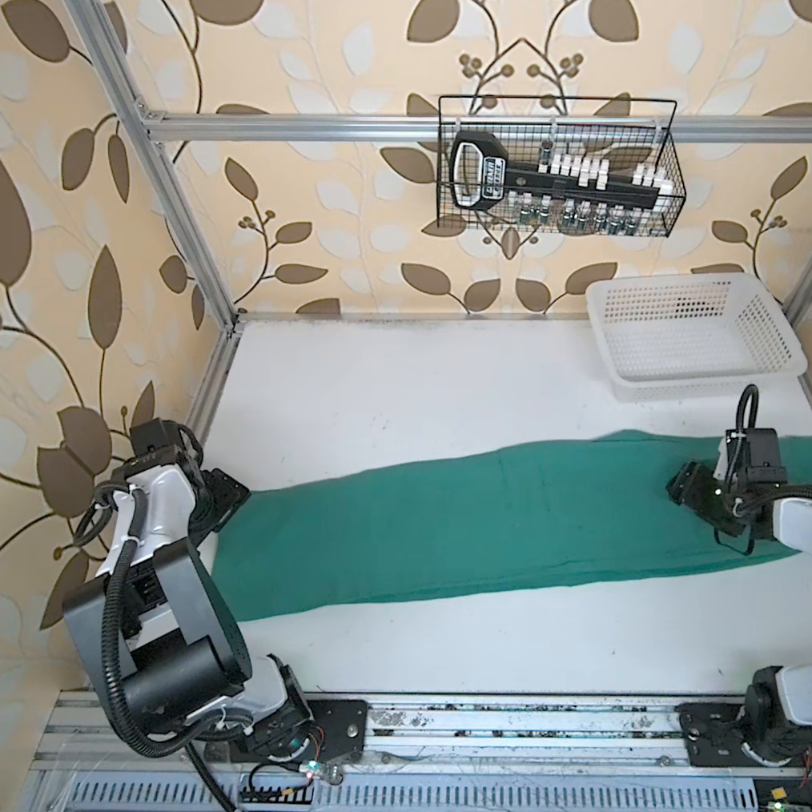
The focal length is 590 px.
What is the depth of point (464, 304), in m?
1.248
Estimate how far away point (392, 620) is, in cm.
86.0
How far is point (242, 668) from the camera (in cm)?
46.6
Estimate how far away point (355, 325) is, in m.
1.222
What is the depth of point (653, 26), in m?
0.836
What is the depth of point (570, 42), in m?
0.846
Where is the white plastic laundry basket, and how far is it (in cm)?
(659, 336), 119.5 cm
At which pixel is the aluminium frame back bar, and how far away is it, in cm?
(163, 128), 92.8 cm
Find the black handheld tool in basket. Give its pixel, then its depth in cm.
(482, 172), 86.0 cm
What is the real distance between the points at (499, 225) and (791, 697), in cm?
84.8
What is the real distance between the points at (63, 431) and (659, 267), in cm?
103.4
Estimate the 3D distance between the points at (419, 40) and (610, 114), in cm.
31.4
